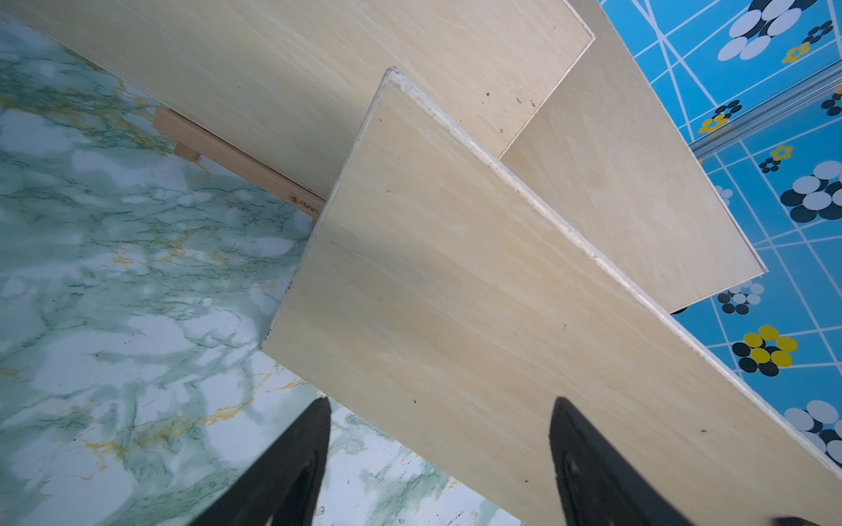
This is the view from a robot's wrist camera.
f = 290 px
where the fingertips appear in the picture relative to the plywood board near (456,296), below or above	below
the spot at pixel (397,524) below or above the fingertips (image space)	below
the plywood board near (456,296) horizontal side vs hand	right
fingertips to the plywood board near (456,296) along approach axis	3.8 inches
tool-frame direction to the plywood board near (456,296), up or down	down
